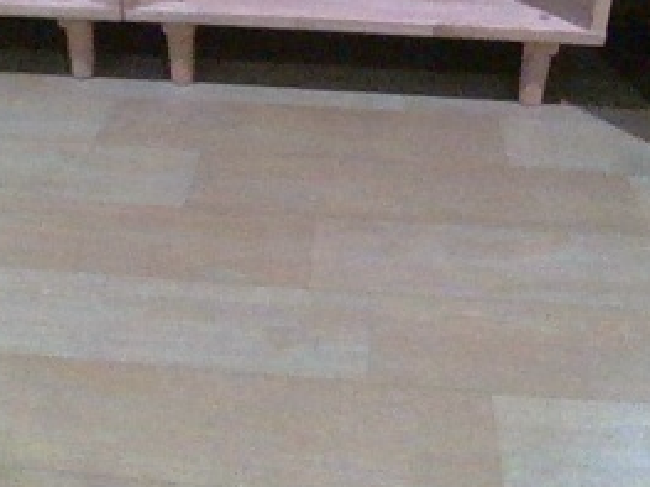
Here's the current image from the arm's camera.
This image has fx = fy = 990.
**Question:** Kindly provide the distance between point column 601, row 189 and point column 240, row 295. I need it in cm. Answer in a sentence.
**Answer:** The real-world distance between point column 601, row 189 and point column 240, row 295 is approximately 41.3 centimetres.

**Question:** In three-dimensional space, how far apart are point column 596, row 431 and point column 413, row 357 in cm? Answer in a sentence.
**Answer:** The real-world distance between point column 596, row 431 and point column 413, row 357 is approximately 15.8 centimetres.

**Question:** From the camera, how far is point column 413, row 357 in cm? Answer in a sentence.
**Answer:** Along the camera's viewing axis, point column 413, row 357 is 86.7 centimetres out.

**Question:** how far away is point column 601, row 189 from the camera in this shot
I need it in cm. Answer in a sentence.
**Answer:** The z-distance from the camera to point column 601, row 189 is 106.7 centimetres.

**Question:** Point column 154, row 70 and point column 228, row 414: which is further from the camera? Answer in a sentence.
**Answer:** Of point column 154, row 70 and point column 228, row 414, the more distant from the viewpoint is point column 154, row 70.

**Question:** Distance from camera to point column 591, row 38 minus distance to point column 596, row 431: what is it in cm? Answer in a sentence.
**Answer:** The additional distance from the camera to point column 591, row 38, beyond point column 596, row 431, is 37.2 centimetres.

**Question:** What is the distance between the camera and point column 240, row 295 in cm? Answer in a sentence.
**Answer:** The distance from the camera to point column 240, row 295 is 91.8 centimetres.

